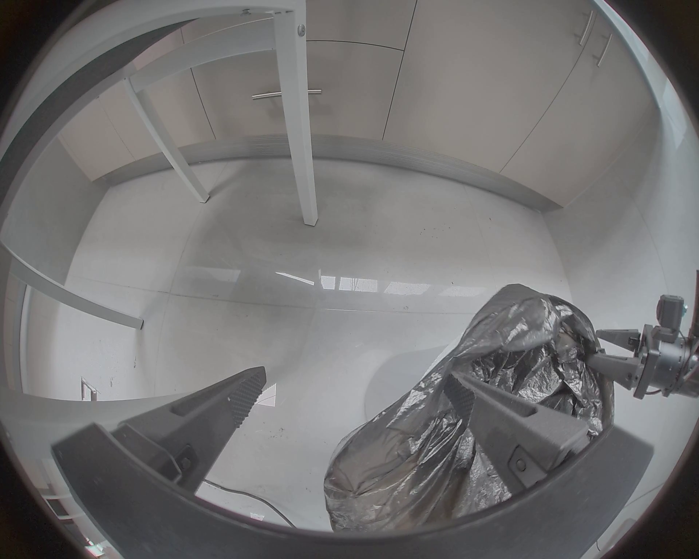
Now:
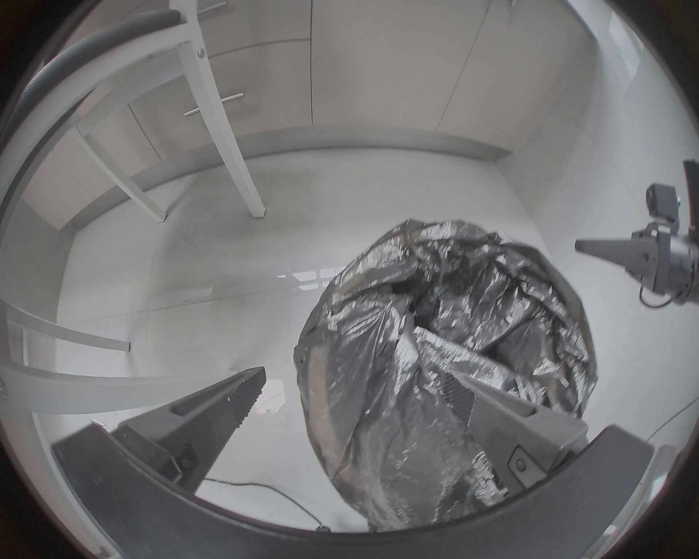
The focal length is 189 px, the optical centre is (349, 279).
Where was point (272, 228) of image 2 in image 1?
[322, 240]
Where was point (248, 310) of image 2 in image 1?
[282, 323]
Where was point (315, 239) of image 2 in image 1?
[365, 262]
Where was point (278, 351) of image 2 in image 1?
[305, 372]
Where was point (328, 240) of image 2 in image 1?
[377, 267]
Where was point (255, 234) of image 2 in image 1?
[303, 242]
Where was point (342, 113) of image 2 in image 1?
[415, 135]
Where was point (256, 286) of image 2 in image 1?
[295, 299]
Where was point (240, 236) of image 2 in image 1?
[286, 240]
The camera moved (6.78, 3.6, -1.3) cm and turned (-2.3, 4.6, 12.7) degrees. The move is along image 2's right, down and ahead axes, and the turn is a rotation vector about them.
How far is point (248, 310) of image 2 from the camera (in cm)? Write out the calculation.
In image 1: (282, 323)
Lens distortion: too large to triangulate
Depth ≈ 34.8 cm
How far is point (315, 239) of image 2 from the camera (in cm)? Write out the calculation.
In image 1: (365, 262)
Lens distortion: small
Corrected for the turn = (365, 262) rotated by (2.3, -4.6, -12.7) degrees = (345, 253)
Parallax in x = 345 - 315 = 30 px
Pixels from centre = 345 - 349 = -4 px
Depth = (focal length × move right - pixels from centre × move ahead) / parallax = (189 × 6.78 - (-4) × (-1.3)) / 30 = (1281.42 - 5.2) / 30 = 1276.22 / 30 = 42.5 cm
